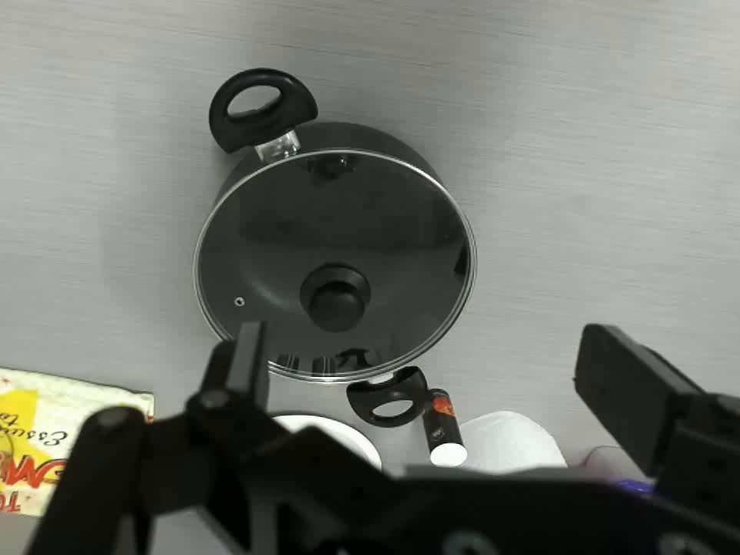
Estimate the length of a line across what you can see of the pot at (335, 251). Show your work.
True size: about 24.2 cm
Edge pixels: (220, 190), (457, 316)
Apparent size = sqrt((457 - 220)^2 + (316 - 190)^2) = 268 px
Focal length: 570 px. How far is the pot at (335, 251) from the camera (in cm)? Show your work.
Depth = focal length * true size / apparent size = 570 * 24.2 / 268 = 51.5 cm
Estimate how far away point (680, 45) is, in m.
0.498
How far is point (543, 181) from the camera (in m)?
0.569
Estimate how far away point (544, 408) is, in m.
0.743
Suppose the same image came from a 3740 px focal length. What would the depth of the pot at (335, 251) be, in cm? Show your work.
Depth = focal length * true size / apparent size = 3740 * 24.2 / 268 = 337.7 cm
